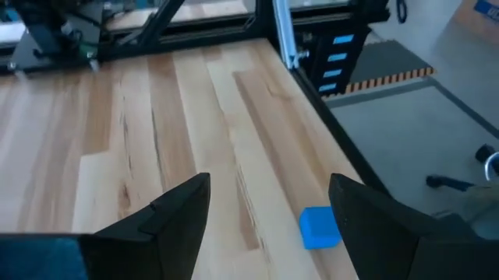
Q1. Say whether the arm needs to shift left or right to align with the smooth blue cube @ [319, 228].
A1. Right.

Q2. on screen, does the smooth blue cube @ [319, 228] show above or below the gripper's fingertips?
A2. Below.

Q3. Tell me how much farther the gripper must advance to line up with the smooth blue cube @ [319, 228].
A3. 9.3 centimeters.

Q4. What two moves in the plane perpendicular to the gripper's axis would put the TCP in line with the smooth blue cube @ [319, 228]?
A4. Right: 5.2 centimeters / down: 9.7 centimeters.

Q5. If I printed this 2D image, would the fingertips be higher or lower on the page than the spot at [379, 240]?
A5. Higher.

